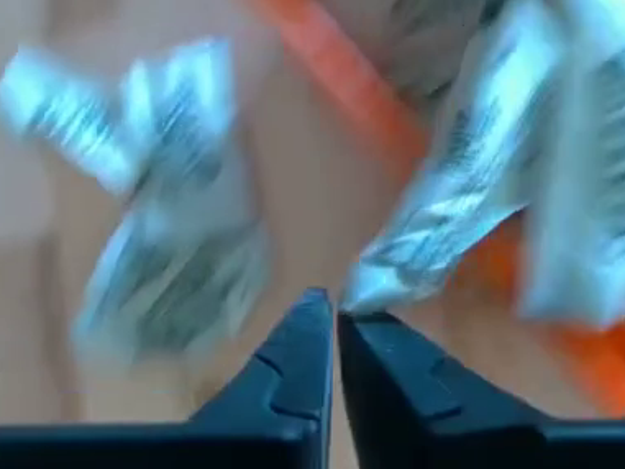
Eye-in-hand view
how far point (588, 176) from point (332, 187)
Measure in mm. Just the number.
77
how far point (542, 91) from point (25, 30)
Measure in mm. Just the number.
179
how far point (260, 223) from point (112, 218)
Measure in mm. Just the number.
54
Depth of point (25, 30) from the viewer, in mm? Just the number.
187
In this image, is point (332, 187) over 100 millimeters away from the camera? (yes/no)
yes
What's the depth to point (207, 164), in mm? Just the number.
164
